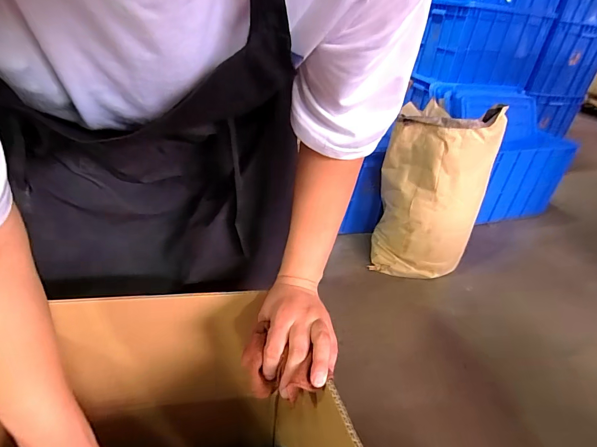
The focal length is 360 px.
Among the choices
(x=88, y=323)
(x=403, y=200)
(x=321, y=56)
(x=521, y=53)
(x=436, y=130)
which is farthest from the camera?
(x=521, y=53)

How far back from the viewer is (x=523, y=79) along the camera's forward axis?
78.55 inches

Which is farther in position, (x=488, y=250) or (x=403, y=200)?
(x=488, y=250)

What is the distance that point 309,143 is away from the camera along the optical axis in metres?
0.373

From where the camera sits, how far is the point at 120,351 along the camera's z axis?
47.4 cm

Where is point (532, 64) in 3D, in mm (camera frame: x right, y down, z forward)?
(1284, -871, 1980)

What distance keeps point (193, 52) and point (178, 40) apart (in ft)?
0.061

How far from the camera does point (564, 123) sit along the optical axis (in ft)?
7.314

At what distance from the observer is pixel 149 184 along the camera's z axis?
0.551m

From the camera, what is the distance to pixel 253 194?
533 millimetres

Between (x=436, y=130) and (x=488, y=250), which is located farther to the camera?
(x=488, y=250)

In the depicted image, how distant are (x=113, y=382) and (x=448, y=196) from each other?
1.075 metres

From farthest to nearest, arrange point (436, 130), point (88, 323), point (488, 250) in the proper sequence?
1. point (488, 250)
2. point (436, 130)
3. point (88, 323)

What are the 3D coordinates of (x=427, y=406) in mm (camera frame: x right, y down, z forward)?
(368, 522, 1028)

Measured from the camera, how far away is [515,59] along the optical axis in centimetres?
193.8

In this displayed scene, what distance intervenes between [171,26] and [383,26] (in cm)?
14.2

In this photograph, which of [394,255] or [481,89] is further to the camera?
[481,89]

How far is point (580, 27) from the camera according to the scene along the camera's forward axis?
189.9 cm

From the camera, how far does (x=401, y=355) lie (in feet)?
3.822

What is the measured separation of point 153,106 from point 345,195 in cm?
23.5

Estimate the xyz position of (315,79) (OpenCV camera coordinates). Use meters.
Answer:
(0.016, -0.128, 0.321)

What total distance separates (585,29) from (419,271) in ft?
5.643

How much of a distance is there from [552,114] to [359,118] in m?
2.453
